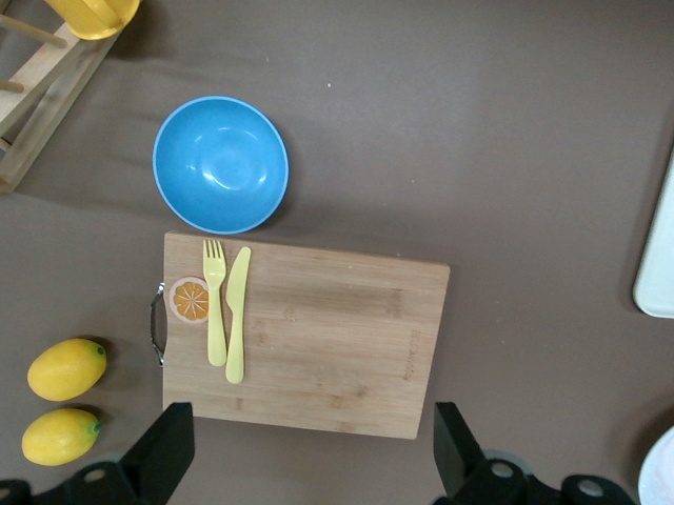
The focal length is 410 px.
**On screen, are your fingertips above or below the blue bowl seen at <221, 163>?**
below

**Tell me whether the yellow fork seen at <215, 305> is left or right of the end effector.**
left

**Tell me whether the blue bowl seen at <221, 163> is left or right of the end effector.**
left

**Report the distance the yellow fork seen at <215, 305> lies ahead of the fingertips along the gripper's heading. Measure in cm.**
30.9 centimeters

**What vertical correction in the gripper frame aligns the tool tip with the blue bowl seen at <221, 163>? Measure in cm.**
13.9 centimeters up

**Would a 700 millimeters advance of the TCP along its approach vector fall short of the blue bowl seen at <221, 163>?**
no

